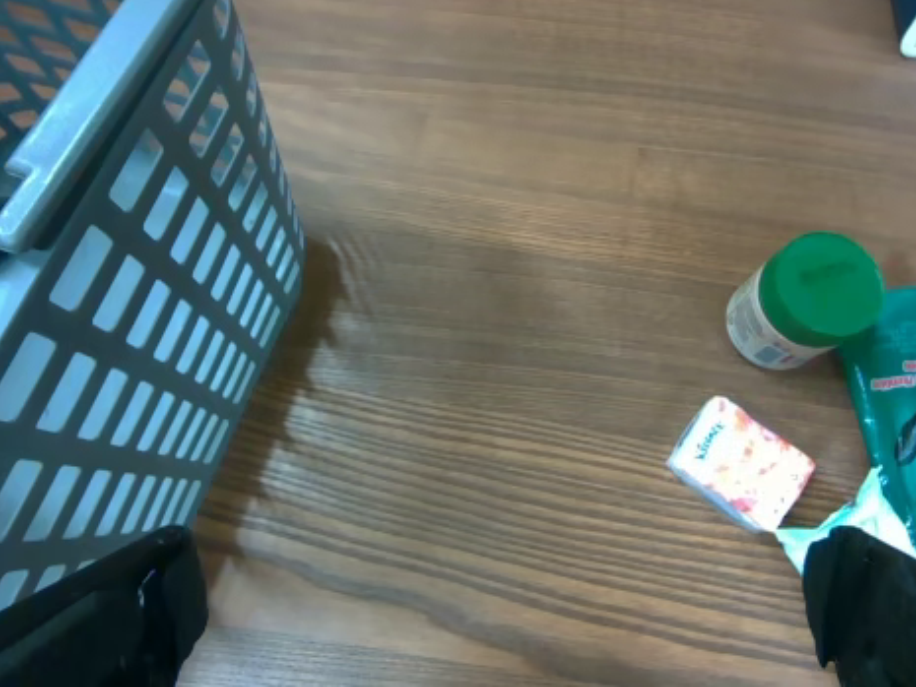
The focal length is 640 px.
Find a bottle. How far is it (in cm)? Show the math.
Location: (808, 302)
Edges: (731, 340), (873, 260)
Size in pixels = sqrt((873 - 731)^2 + (340 - 260)^2) = 163 px
True size ≈ 9.8 cm
Distance = focal length * true size / size in pixels = 640 * 9.8 / 163 = 38.5 cm
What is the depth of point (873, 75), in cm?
52.2
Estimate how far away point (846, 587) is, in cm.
9.0
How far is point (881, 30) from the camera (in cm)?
53.6
